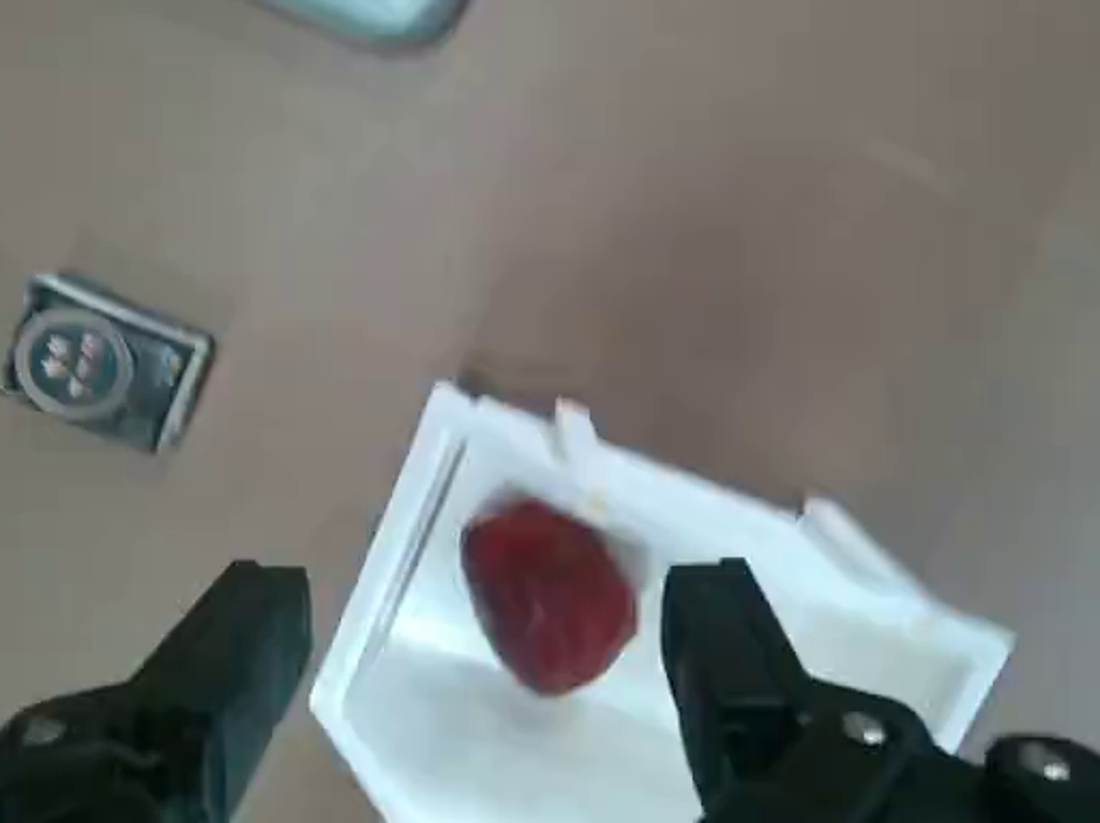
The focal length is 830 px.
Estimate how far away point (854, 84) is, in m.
0.38
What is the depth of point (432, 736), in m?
0.35
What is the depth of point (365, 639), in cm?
34.2
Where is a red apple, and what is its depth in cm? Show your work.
Pixel: (552, 592)
Endpoints: (497, 509), (599, 675)
Span in the image = √((599 − 497)² + (675 − 509)²) = 195 px
Real span ≈ 8.0 cm
Depth = focal length × real span ÷ span in the image = 830 × 8.0 ÷ 195 = 34.1 cm
